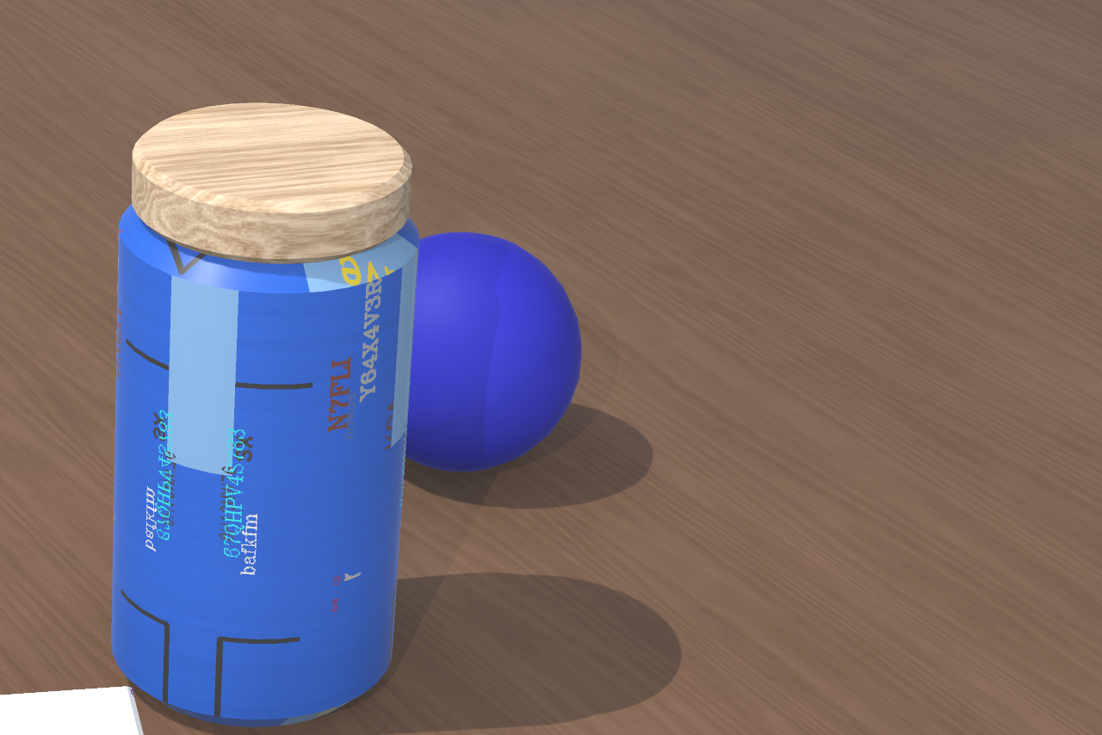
The ball @ 486,353 lies at a distance from the jar @ 261,410 of about 139 millimeters.
The z-distance from the camera to the spot at 126,200 is 984 millimeters.
In this image, the depth of the spot at 436,220 is roughly 990 millimeters.
From the camera, the spot at 696,154 is more distant than the ball @ 486,353 by 274 millimeters.
From where the picture was taken, the jar @ 261,410 is about 660 millimeters away.
